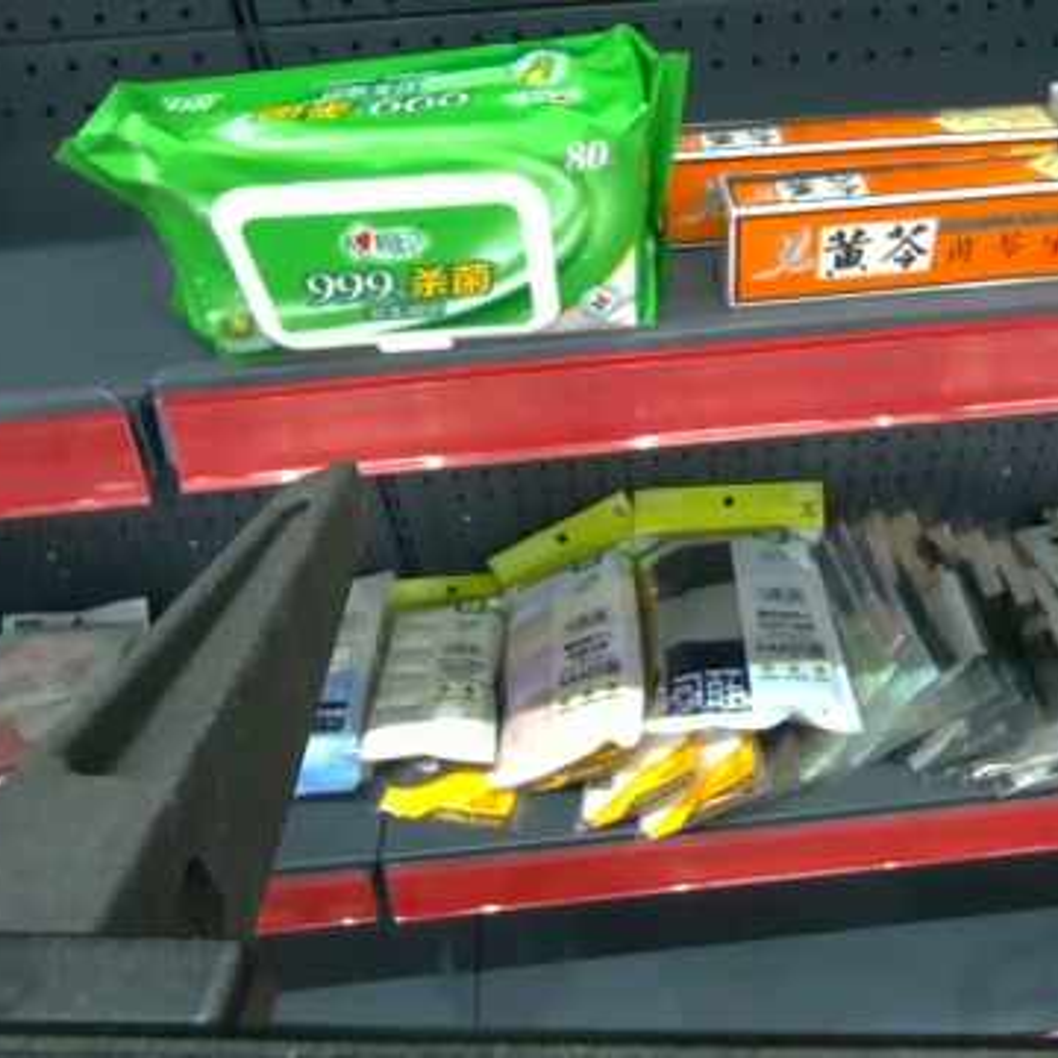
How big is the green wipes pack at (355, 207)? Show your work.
Physical size ≈ 18.3 cm
Edges: (160, 231), (668, 171)
Size in the image = sqrt((668 - 160)^2 + (231 - 171)^2) = 512 px
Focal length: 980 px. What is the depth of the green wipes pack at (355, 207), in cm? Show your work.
Distance = focal length * physical size / size in the image = 980 * 18.3 / 512 = 35.0 cm
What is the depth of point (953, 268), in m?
0.42
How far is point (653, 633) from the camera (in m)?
0.72
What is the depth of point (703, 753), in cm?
66.9
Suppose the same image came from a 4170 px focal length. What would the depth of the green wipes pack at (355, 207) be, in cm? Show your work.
Distance = focal length * physical size / size in the image = 4170 * 18.3 / 512 = 149.0 cm
